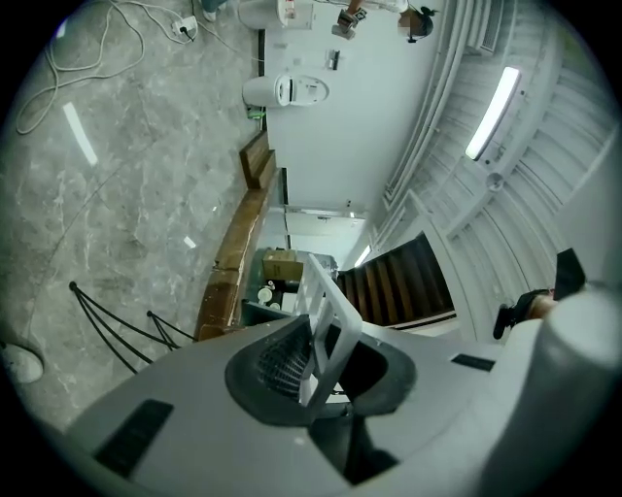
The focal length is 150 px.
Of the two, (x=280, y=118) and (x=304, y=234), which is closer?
(x=280, y=118)

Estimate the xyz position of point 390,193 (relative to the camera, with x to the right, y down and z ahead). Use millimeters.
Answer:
(1618, -1112, 2834)

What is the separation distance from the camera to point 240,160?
4.916 feet

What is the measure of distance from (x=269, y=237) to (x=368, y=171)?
226.9 centimetres

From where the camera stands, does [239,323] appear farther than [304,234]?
No

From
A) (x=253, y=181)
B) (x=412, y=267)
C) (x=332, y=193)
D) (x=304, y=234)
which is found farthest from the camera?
(x=304, y=234)

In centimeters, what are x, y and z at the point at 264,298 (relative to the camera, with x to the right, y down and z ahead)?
(-43.1, 46.3, 120.8)

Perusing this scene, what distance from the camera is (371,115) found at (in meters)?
1.792

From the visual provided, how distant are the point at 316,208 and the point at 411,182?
7.058ft

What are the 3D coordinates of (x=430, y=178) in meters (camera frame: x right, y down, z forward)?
(2.026, -1.186, 2.047)

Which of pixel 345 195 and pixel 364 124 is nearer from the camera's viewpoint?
pixel 364 124

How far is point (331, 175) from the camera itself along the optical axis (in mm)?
2731

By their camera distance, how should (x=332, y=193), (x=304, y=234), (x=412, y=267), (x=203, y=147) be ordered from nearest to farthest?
(x=203, y=147) → (x=412, y=267) → (x=332, y=193) → (x=304, y=234)

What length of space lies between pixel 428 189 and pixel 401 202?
0.534 metres

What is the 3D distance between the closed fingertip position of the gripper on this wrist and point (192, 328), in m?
1.297

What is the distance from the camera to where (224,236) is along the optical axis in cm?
135.2

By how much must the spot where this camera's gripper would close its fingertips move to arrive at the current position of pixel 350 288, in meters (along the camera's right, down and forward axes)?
(0.768, 0.873, 2.923)

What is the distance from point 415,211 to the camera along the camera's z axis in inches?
90.14

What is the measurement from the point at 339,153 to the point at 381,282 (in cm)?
245.5

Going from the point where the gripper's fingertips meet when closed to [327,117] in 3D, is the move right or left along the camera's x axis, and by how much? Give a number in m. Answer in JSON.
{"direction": "right", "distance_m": 0.192}

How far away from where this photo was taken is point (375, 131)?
1.996 metres

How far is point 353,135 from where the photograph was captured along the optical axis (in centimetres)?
208.1

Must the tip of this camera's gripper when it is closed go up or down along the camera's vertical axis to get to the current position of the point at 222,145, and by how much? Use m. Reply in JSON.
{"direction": "up", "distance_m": 0.986}

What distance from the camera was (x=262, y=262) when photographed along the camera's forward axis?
1794mm

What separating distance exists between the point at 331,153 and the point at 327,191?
844 millimetres

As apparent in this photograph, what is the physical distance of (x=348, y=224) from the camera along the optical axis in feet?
12.405

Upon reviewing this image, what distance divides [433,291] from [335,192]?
2604mm
